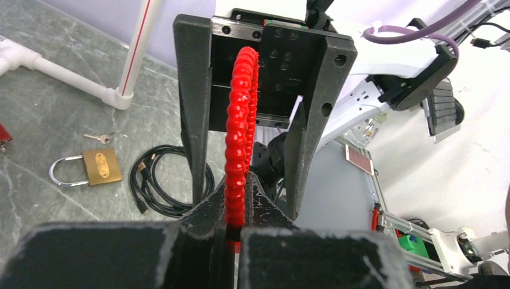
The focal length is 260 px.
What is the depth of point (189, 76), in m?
0.158
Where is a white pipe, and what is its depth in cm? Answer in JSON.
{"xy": [144, 20], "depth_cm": 39.0}
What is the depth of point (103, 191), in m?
0.442
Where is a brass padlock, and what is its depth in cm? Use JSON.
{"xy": [100, 159], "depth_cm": 45.0}
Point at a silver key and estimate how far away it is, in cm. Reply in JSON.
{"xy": [103, 138], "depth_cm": 49.2}
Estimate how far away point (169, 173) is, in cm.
52.9
